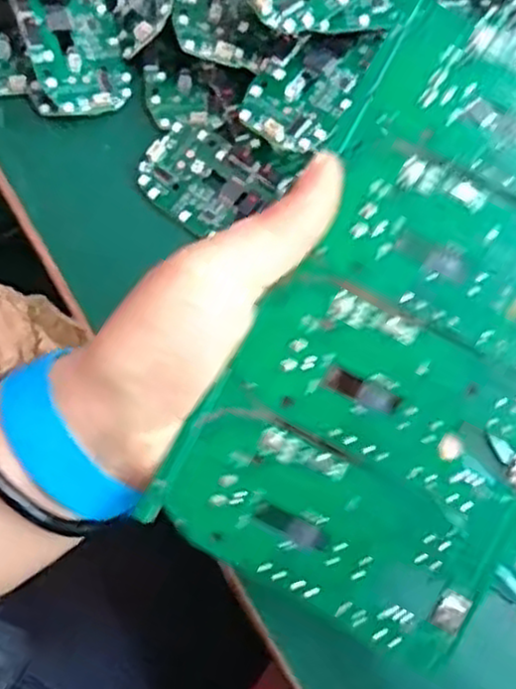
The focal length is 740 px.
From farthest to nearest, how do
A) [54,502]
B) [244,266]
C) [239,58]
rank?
[239,58], [54,502], [244,266]

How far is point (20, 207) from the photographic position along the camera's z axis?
37.2 cm

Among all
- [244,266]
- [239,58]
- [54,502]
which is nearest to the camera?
[244,266]

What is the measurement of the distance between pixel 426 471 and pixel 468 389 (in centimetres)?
2.9

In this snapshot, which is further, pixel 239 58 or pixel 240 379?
pixel 239 58

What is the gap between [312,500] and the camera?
23.1 cm

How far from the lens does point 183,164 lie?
36.6 cm

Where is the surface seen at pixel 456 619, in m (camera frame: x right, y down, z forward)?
(0.061, 0.085, 0.218)

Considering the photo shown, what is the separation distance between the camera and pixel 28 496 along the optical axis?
244mm

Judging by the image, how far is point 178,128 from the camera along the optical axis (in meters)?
0.369

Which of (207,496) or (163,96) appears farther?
(163,96)

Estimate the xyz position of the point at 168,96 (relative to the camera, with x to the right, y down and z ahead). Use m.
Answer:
(-0.044, -0.121, 0.378)

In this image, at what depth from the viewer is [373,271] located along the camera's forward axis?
23.7 cm

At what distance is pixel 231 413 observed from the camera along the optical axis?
23.4 cm

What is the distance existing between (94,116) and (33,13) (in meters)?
0.052

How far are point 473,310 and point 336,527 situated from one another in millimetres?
81

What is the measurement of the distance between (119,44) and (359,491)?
26.9 cm

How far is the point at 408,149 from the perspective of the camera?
241mm

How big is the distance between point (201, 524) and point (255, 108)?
0.202m

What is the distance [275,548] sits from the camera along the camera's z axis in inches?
9.06

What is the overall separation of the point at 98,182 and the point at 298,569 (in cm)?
22.5

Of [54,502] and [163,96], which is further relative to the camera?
[163,96]

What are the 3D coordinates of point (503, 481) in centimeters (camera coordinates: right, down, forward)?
(7.7, 4.3, 22.4)
